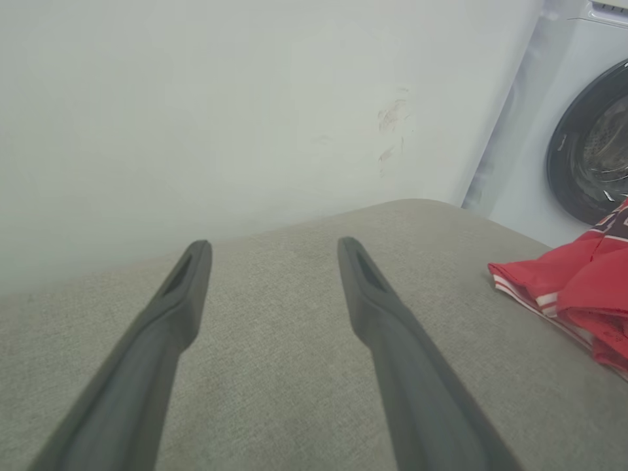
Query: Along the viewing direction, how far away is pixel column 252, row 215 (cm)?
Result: The depth is 60.5 cm.
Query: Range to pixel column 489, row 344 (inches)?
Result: 10.9 in from the camera.
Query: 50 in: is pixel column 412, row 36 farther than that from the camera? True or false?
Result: False
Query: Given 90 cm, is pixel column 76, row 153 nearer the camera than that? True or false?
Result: True
